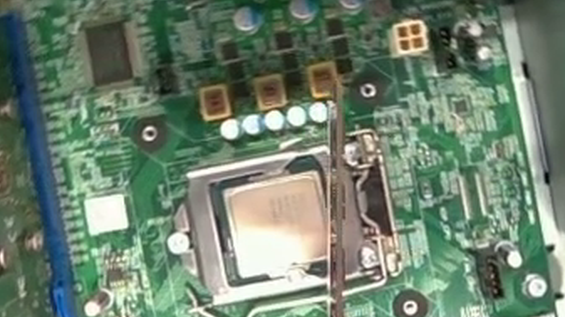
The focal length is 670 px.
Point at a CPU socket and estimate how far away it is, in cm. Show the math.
Position in the image: (255, 215)
Endpoints: (248, 160), (271, 297)
Apparent size = √((271 − 248)² + (297 − 160)²) = 139 px
Physical size ≈ 4.6 cm
Depth = focal length × physical size / apparent size = 670 × 4.6 / 139 = 22.2 cm
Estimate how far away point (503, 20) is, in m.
0.238
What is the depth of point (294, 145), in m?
0.222
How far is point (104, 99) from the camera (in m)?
0.225
